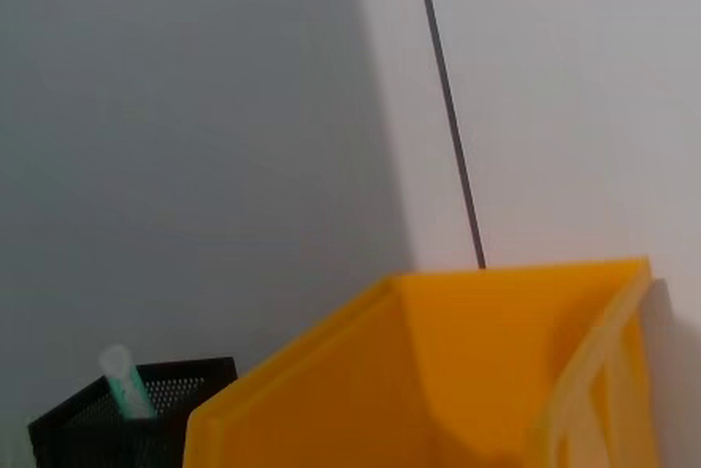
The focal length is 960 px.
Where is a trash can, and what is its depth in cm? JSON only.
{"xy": [427, 386], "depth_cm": 51.6}
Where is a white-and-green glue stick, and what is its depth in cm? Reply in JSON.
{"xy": [127, 381], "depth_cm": 47.8}
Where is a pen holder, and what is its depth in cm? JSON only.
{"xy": [134, 433], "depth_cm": 41.4}
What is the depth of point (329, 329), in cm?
45.9
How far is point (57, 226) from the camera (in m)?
0.642
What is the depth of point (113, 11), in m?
0.600
